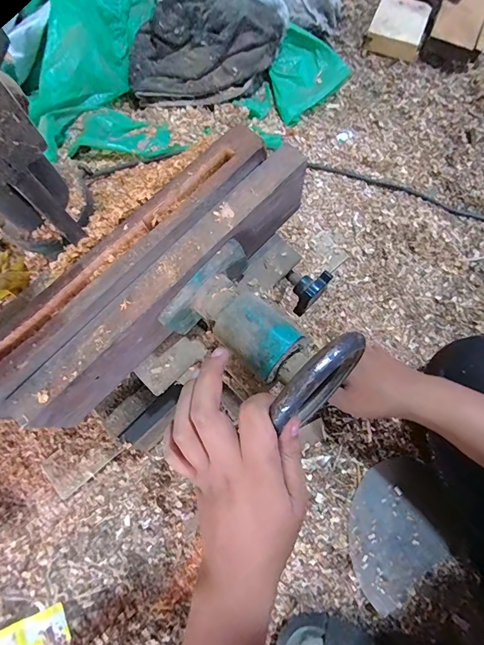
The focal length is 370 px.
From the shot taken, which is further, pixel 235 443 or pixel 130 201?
pixel 130 201

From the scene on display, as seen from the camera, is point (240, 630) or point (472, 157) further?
point (472, 157)

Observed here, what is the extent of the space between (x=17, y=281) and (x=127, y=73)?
377 mm

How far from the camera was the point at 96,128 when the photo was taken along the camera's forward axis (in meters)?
0.510

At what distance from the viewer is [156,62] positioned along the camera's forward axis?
1.905 feet

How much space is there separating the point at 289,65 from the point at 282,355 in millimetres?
611

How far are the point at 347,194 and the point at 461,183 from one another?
0.211 m

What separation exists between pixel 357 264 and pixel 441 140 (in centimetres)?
32.3

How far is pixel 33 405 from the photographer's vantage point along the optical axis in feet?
0.975

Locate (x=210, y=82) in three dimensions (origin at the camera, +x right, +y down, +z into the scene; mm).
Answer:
(-49, -374, 581)

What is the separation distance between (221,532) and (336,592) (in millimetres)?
325

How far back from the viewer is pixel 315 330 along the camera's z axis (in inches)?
21.10

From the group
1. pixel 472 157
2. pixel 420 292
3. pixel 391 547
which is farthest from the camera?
pixel 472 157

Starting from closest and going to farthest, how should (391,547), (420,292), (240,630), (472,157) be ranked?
(240,630) < (391,547) < (420,292) < (472,157)

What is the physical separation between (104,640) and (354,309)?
558 mm

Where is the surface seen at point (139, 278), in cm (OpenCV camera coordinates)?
(-8.9, -3.8, 32.2)

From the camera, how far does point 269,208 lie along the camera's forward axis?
36.0cm

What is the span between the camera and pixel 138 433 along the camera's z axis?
0.427m

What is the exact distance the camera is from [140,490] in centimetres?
50.7

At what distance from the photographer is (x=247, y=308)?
1.033 feet

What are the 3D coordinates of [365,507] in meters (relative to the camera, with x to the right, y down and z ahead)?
(0.161, 0.241, 0.480)

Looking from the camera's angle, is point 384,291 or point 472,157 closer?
point 384,291

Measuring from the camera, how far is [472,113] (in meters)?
0.699
